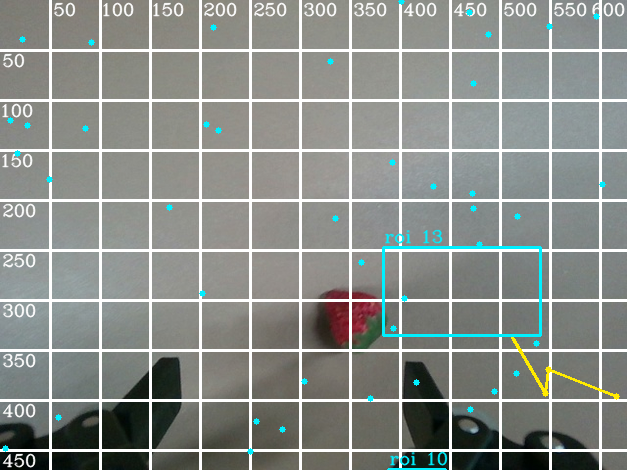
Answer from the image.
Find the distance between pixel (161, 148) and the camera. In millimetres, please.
212

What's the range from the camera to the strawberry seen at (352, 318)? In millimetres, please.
201

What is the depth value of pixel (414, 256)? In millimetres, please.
235

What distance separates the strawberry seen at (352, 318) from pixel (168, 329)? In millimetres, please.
101

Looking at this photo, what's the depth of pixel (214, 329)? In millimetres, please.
212

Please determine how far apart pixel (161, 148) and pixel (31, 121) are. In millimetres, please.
67

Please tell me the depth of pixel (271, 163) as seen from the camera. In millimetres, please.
223

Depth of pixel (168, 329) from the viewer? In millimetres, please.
208

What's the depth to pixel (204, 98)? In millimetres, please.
218

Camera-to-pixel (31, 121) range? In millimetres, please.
202

